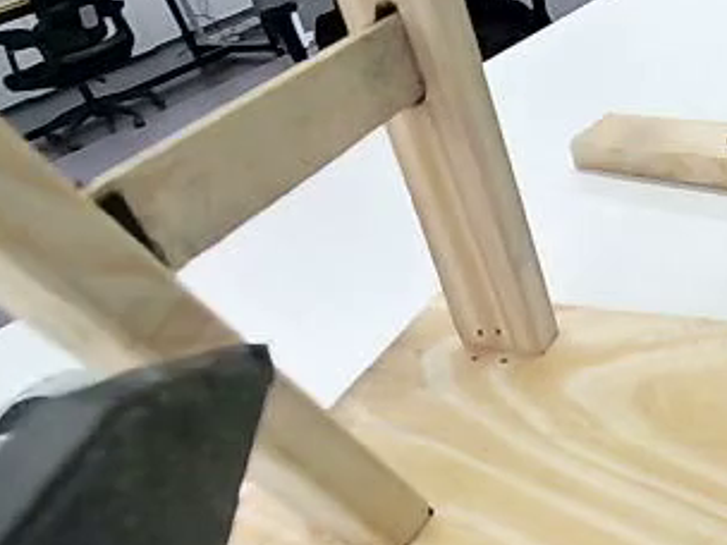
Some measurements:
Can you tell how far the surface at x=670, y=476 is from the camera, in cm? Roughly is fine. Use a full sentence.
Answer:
Seen from the camera, the surface at x=670, y=476 lies at a depth of 20 centimeters.
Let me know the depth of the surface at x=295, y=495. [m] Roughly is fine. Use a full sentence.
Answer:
The camera is separated from the surface at x=295, y=495 by 0.20 meters.
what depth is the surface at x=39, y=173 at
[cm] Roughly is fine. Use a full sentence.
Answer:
Along the camera's viewing axis, the surface at x=39, y=173 is 15 centimeters out.
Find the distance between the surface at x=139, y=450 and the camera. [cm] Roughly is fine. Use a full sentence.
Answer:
The camera is separated from the surface at x=139, y=450 by 7 centimeters.
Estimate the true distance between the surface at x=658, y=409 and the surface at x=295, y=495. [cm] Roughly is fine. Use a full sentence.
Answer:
Measured point to point, the surface at x=658, y=409 and the surface at x=295, y=495 are 12 centimeters apart.
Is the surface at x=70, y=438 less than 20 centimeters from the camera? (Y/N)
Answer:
Y
